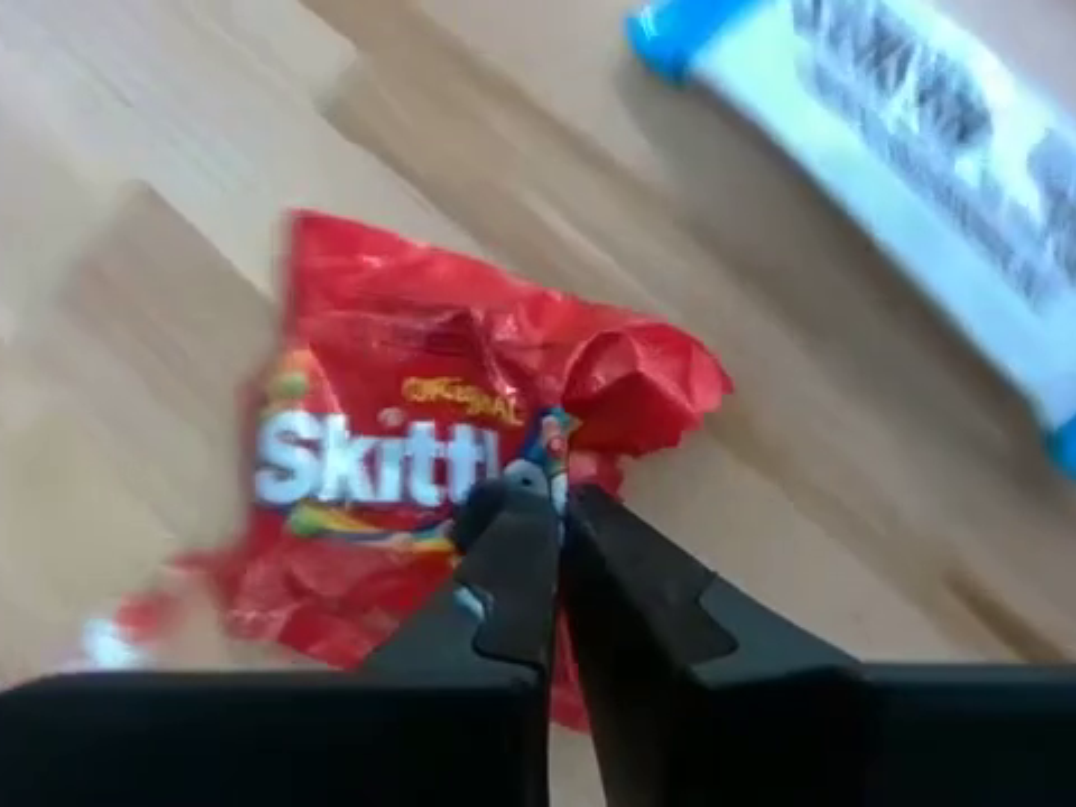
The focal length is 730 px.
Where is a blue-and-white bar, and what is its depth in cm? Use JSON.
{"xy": [956, 167], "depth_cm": 9.7}
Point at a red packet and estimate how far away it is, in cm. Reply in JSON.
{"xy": [440, 449], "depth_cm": 11.1}
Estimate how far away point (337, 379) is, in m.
0.12
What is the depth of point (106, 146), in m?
0.14
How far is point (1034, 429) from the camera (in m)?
0.10
